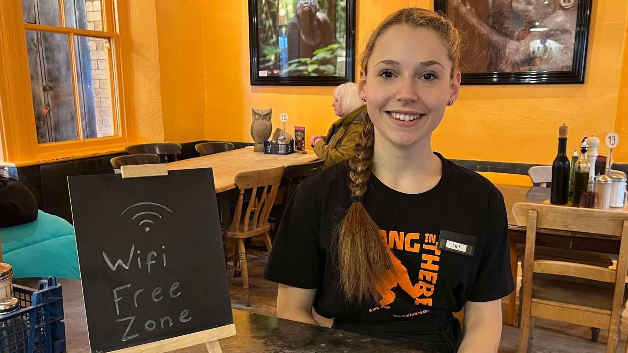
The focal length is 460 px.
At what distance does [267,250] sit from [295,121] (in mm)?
1477

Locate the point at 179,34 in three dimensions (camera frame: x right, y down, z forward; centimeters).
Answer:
(-129, -137, 438)

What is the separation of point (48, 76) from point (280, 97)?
196 cm

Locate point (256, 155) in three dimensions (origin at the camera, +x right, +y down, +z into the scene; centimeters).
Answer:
(-49, -18, 395)

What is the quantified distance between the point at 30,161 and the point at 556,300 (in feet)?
11.1

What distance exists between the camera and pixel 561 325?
2.66 meters

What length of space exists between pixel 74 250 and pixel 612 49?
3.59 metres

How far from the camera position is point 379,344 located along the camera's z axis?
955 mm

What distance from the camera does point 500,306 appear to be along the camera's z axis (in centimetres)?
117

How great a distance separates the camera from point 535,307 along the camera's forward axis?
81.9 inches

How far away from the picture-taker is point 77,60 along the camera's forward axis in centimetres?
374

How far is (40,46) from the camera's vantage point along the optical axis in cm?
339

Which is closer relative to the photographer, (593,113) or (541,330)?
(541,330)

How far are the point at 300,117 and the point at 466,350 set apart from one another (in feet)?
11.5

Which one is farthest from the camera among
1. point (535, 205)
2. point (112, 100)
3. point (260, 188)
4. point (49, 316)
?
point (112, 100)

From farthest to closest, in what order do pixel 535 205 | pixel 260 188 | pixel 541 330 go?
pixel 260 188
pixel 541 330
pixel 535 205

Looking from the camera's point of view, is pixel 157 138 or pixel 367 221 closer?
pixel 367 221

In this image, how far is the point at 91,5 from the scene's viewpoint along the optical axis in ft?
12.6

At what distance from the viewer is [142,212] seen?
0.80 m

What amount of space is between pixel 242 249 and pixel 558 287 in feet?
5.94

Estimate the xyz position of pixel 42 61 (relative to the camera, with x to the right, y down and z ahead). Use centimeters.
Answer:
(-204, -87, 342)

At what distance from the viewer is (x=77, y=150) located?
12.2 feet
